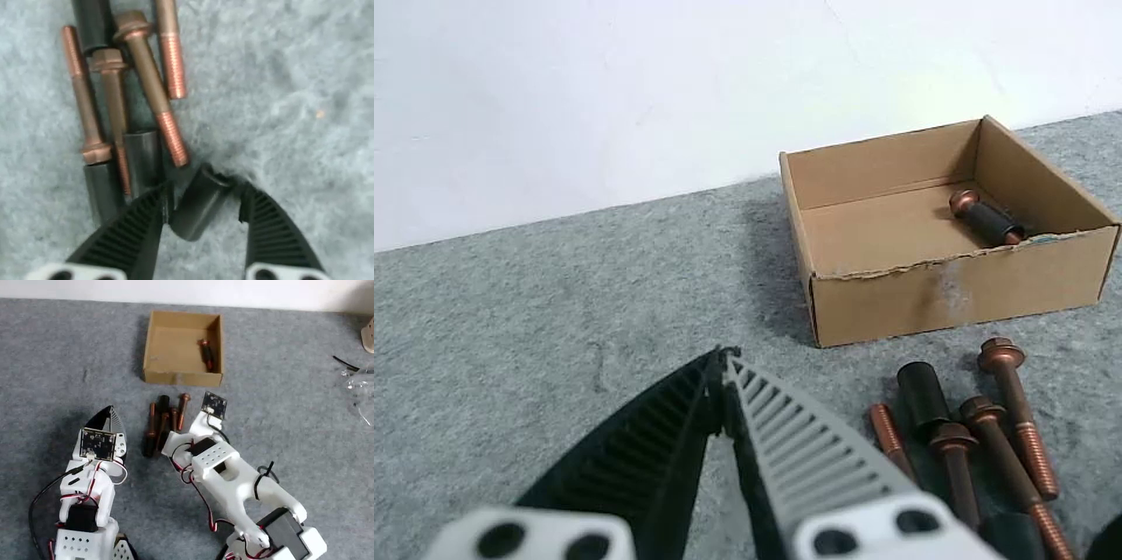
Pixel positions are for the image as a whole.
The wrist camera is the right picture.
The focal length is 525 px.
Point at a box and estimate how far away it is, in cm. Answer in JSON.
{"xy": [934, 274], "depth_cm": 25.8}
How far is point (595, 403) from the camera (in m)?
0.285
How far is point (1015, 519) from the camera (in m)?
0.186
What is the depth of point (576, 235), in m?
0.438
